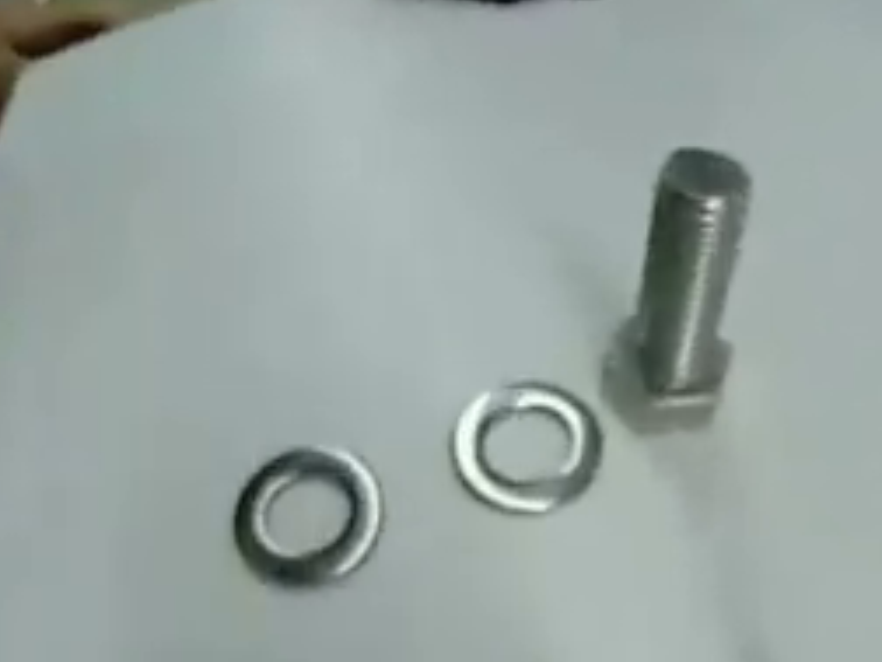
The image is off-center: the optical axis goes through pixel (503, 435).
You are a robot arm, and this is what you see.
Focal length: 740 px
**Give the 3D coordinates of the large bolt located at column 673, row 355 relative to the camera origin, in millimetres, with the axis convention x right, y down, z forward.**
36, -17, 168

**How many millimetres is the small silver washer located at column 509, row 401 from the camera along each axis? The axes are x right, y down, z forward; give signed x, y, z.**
-2, -7, 186

